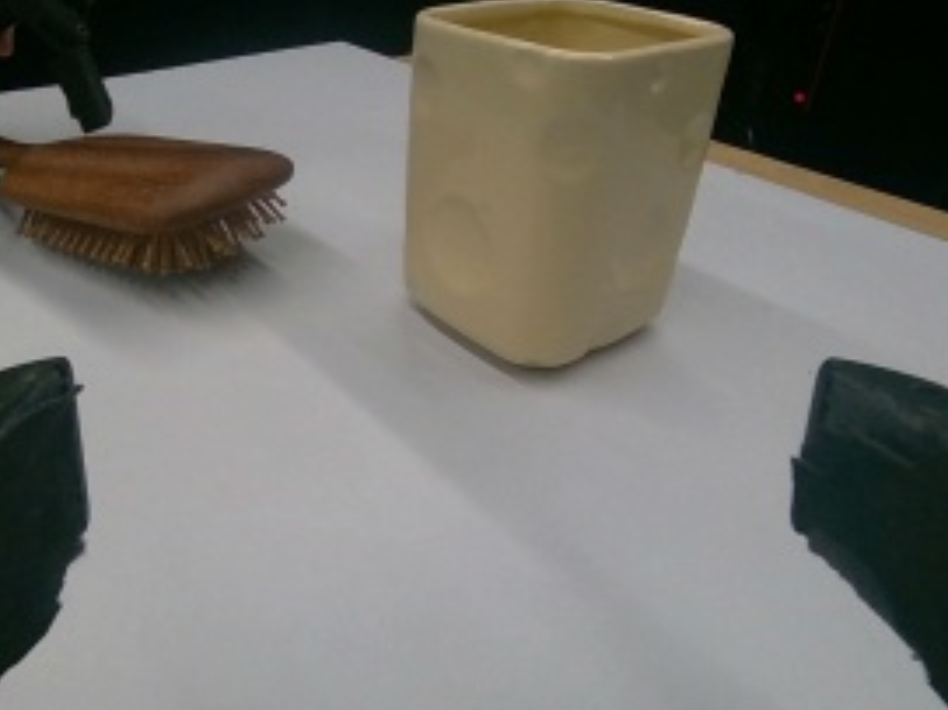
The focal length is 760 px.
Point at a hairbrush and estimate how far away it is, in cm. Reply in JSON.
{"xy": [131, 180], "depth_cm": 30.0}
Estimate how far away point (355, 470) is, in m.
0.227
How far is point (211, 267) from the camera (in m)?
0.333
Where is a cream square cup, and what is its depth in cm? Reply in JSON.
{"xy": [561, 180], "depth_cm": 22.2}
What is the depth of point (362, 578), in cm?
19.3
